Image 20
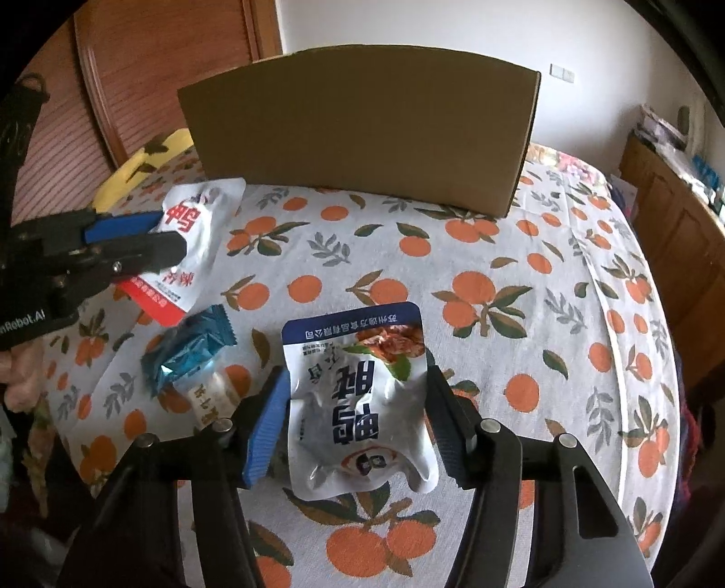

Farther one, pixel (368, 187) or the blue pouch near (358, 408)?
Between pixel (368, 187) and the blue pouch near (358, 408), the object deeper in the scene is pixel (368, 187).

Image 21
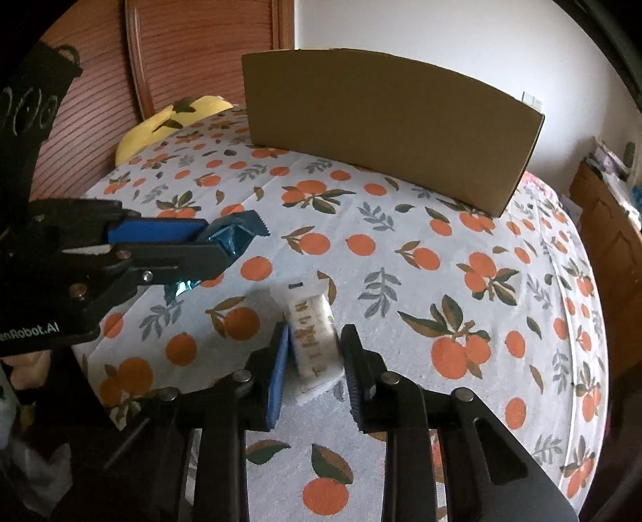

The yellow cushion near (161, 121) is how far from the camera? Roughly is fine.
Looking through the camera, the yellow cushion near (161, 121) is about 509 millimetres away.

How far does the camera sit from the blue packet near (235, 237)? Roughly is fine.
From the viewpoint of this photo, the blue packet near (235, 237) is 110 millimetres away.

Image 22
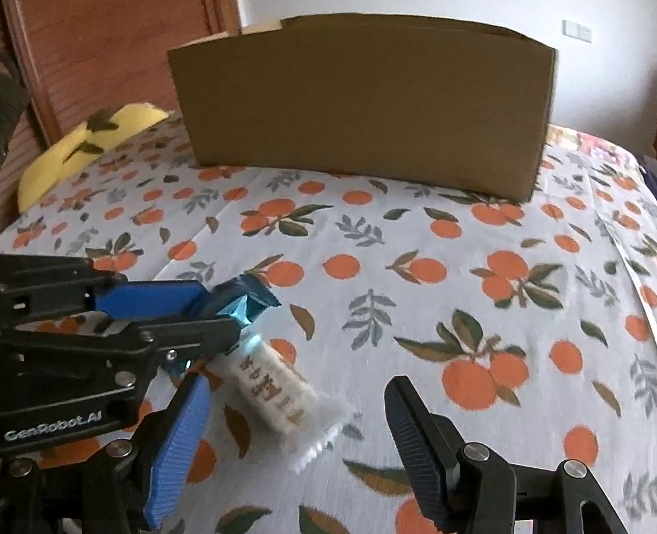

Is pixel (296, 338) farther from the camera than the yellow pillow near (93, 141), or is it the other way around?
Comparing how far pixel (296, 338) and the yellow pillow near (93, 141) are from the camera, the farther is the yellow pillow near (93, 141).

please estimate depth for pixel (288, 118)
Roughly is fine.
The distance from the camera to pixel (288, 118) is 267 millimetres.

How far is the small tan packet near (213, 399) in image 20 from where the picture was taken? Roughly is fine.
The estimated depth of the small tan packet near (213, 399) in image 20 from the camera is 117 millimetres.

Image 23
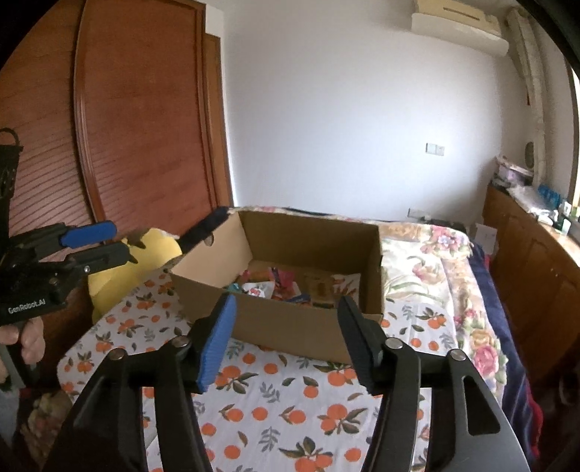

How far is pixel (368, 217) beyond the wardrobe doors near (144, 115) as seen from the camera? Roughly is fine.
Behind the wardrobe doors near (144, 115), at a greater camera distance, sits pixel (368, 217), by 1340 millimetres.

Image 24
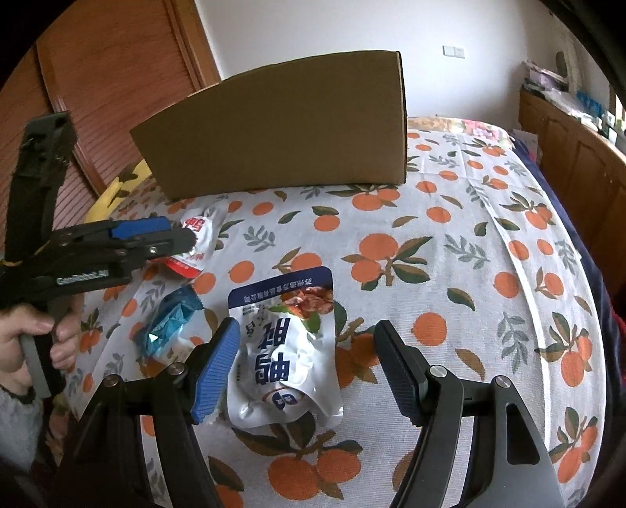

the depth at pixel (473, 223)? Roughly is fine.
Along the camera's viewing axis, pixel (473, 223) is 158 millimetres out.

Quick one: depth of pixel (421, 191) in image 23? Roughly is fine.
The camera sees pixel (421, 191) in image 23 at a depth of 1760 millimetres.

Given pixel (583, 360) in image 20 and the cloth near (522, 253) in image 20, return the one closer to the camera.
Measured from the camera, the closer of pixel (583, 360) in image 20 and the cloth near (522, 253) in image 20 is pixel (583, 360) in image 20.

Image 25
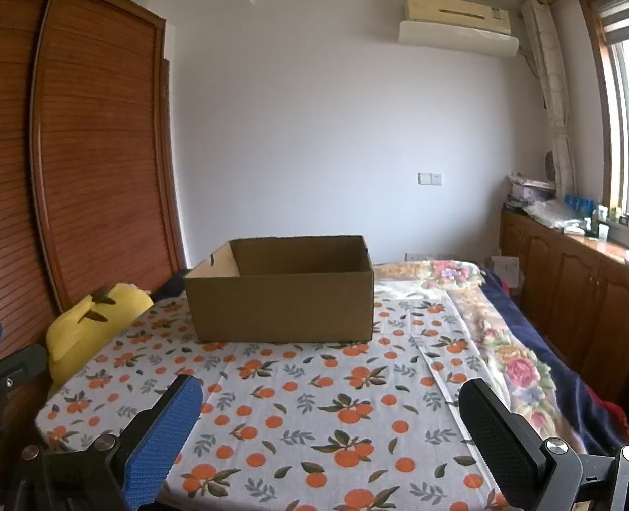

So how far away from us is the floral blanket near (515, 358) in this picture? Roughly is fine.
From the viewpoint of this photo, the floral blanket near (515, 358) is 753 millimetres away.

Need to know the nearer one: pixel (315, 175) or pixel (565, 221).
Between pixel (315, 175) and pixel (565, 221), the one closer to the camera is pixel (565, 221).

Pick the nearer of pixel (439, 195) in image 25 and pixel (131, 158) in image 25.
The nearer to the camera, of pixel (439, 195) in image 25 and pixel (131, 158) in image 25, is pixel (131, 158) in image 25.

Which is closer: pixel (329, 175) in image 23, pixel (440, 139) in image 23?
In the depth comparison of pixel (329, 175) in image 23 and pixel (440, 139) in image 23, the closer one is pixel (440, 139) in image 23.

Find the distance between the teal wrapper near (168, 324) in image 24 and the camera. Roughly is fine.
The estimated depth of the teal wrapper near (168, 324) in image 24 from the camera is 142 millimetres.

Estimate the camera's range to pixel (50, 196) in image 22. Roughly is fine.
The distance from the camera to pixel (50, 196) in image 22 is 339 millimetres.

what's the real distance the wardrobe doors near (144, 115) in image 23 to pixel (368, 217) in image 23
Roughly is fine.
The distance of the wardrobe doors near (144, 115) in image 23 from pixel (368, 217) in image 23 is about 1930 millimetres.

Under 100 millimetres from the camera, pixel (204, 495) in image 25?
No.

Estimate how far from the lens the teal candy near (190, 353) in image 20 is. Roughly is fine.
Seen from the camera, the teal candy near (190, 353) in image 20 lies at a depth of 127 millimetres.

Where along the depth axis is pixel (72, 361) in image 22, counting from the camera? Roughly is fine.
Pixel (72, 361) in image 22 sits 93 millimetres from the camera.

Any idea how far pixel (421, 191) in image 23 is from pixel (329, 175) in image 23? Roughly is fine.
Measured in 3D, the distance from pixel (421, 191) in image 23 to pixel (329, 175) in image 23 is 861 millimetres.

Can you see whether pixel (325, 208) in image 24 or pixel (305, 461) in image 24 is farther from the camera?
Of pixel (325, 208) in image 24 and pixel (305, 461) in image 24, the more remote from the camera is pixel (325, 208) in image 24.

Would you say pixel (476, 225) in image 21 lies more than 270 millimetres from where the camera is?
No.

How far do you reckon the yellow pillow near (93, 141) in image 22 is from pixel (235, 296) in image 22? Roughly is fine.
A string stretched from the yellow pillow near (93, 141) in image 22 to pixel (235, 296) in image 22 would measure 665 millimetres.

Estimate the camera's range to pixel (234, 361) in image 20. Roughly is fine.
The camera depth at pixel (234, 361) in image 20 is 137 millimetres.

